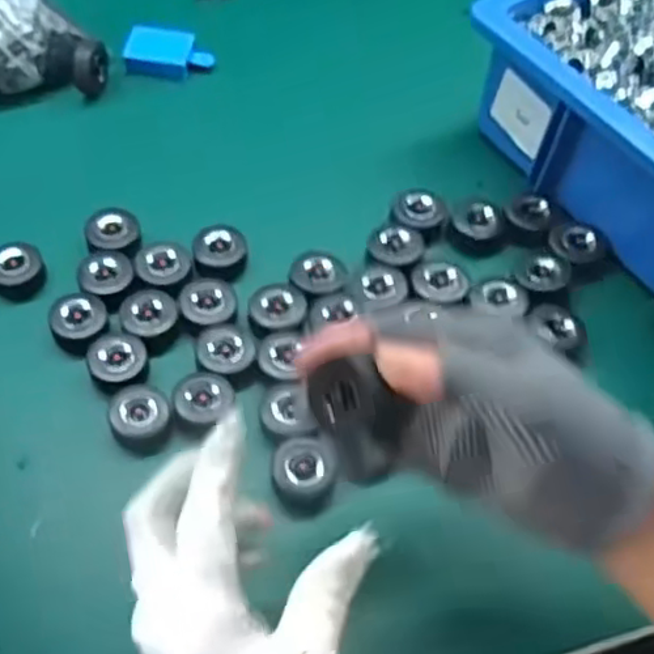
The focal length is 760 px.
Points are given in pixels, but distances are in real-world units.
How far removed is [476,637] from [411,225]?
0.28 m

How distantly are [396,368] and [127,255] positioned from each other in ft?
0.85

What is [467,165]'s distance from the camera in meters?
0.62

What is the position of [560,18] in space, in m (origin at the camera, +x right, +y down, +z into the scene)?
(0.148, -0.194, 0.574)

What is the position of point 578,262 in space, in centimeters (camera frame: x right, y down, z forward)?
(15.9, -3.5, 53.7)

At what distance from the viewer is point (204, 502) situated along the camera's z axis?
0.29 m

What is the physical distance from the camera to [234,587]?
0.28 metres

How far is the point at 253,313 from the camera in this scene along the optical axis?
49.3cm

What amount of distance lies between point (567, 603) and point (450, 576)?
0.203ft

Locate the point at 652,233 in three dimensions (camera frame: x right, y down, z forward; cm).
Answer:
(19.3, -5.0, 51.5)

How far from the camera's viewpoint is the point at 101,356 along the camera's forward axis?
0.46 meters

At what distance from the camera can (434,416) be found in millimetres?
357

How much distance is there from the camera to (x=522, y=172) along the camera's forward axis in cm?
58.8

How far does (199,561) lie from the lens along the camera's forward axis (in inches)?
11.06

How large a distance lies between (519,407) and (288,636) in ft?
0.42

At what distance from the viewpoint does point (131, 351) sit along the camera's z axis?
18.21 inches

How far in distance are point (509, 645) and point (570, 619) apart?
36 mm

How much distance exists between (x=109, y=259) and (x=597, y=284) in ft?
1.05
